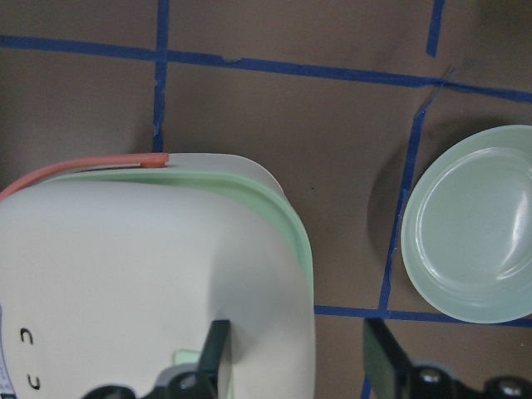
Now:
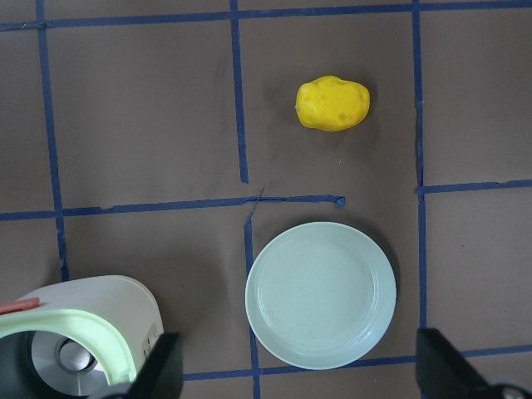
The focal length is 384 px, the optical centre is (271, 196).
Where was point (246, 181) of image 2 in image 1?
[432, 53]
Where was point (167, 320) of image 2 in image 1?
hidden
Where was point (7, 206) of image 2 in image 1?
[87, 33]
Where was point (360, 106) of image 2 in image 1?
out of view
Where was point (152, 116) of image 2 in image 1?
out of view
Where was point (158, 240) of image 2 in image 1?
[294, 119]
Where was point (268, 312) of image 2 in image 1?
[423, 240]
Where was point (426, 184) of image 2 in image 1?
out of view
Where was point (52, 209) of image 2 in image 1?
[153, 49]
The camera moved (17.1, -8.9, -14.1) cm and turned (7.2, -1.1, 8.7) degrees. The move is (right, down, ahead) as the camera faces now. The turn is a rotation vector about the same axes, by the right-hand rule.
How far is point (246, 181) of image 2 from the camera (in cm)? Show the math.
Match in image 1: (432, 53)
Lens distortion: small
With the camera's turn undone = (432, 53) rotated by (-7.2, 1.1, -8.7) degrees = (415, 83)
Shift in x = 415 - 246 = 169 px
Pixels from centre = 415 - 271 = 144 px
Depth = (focal length * move right - pixels from centre * move ahead) / shift = (384 * 17.1 - 144 * (-14.1)) / 169 = (6566.4 - (-2030.4)) / 169 = 8596.8 / 169 = 50.9 cm
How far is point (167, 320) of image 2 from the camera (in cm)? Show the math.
Match in image 1: hidden, so can't triangulate
Estimated depth: about 52.2 cm
